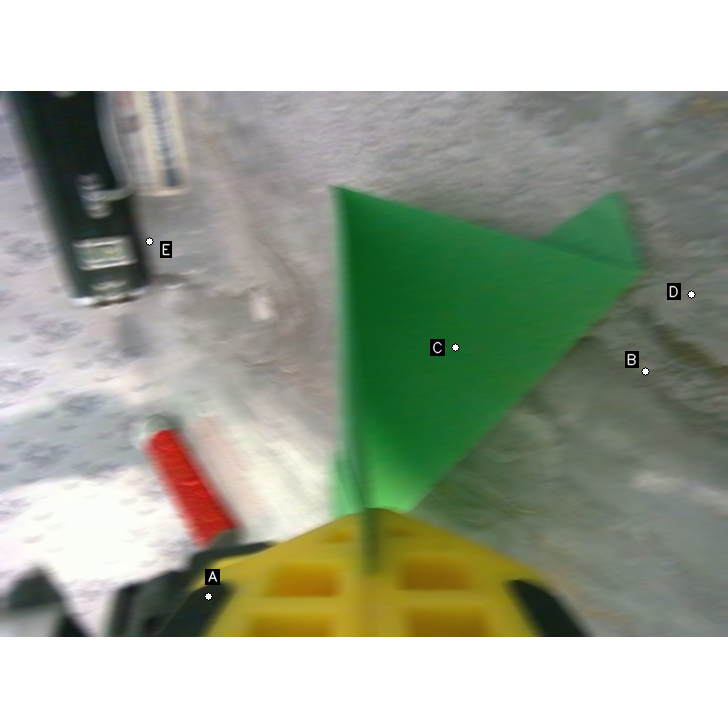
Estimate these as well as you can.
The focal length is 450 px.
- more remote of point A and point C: Point C.
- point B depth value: 3 inches.
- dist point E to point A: 17 inches.
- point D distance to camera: 3 inches.
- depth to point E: 17 inches.
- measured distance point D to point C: 2 inches.
